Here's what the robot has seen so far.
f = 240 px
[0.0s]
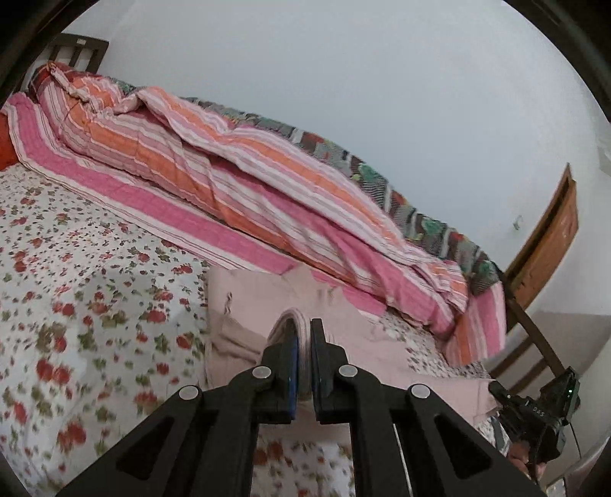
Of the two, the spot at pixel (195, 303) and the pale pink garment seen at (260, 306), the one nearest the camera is the spot at pixel (195, 303).
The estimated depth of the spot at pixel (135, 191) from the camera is 0.360 meters.
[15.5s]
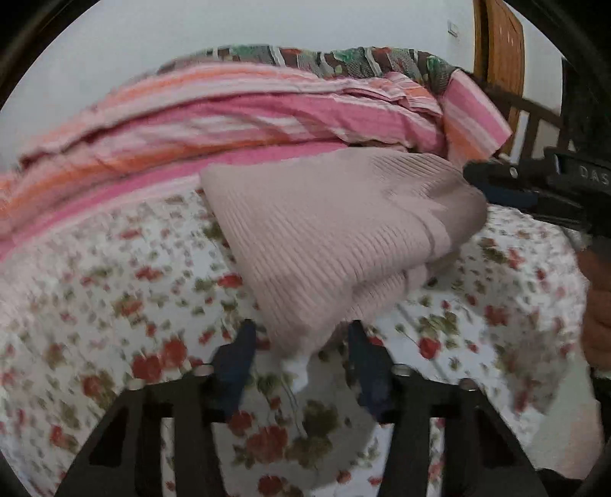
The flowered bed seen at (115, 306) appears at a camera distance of 0.152 meters.
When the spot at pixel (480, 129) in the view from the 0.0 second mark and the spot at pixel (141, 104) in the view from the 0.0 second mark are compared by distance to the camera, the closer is the spot at pixel (141, 104) in the view from the 0.0 second mark.
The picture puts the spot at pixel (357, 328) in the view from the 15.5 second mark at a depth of 0.108 meters.
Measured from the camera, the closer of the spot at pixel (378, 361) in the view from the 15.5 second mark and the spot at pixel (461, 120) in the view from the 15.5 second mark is the spot at pixel (378, 361) in the view from the 15.5 second mark.
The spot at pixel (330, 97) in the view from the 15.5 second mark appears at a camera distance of 0.389 meters.
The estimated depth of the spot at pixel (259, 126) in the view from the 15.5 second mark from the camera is 0.376 meters.
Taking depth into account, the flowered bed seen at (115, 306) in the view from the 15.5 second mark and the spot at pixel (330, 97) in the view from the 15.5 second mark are 0.497 meters apart.
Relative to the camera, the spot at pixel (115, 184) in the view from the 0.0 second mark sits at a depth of 0.336 meters.
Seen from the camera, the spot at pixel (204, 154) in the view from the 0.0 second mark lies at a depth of 0.383 meters.
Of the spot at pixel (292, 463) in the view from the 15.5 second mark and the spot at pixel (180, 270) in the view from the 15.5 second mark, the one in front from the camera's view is the spot at pixel (292, 463) in the view from the 15.5 second mark.
